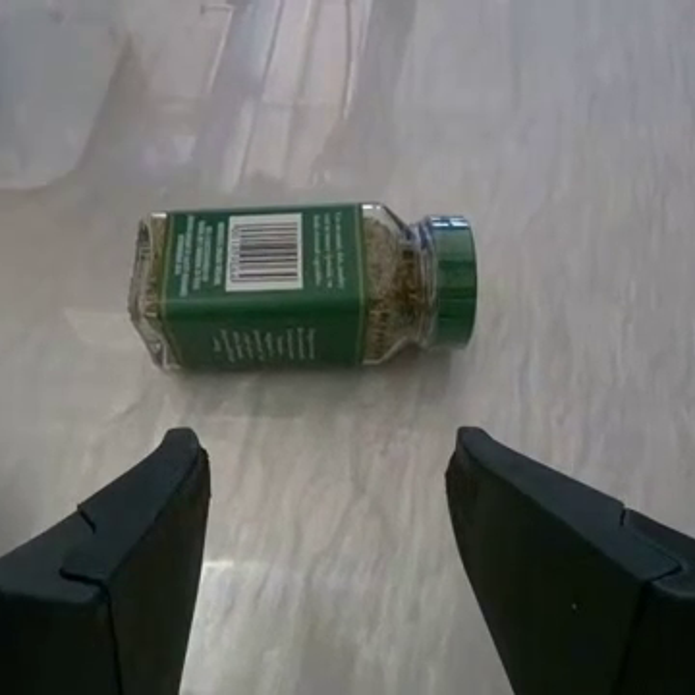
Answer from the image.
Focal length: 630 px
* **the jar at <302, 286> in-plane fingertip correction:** Left by 0.000 m, up by 0.010 m.
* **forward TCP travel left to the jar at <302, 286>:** 0.088 m.
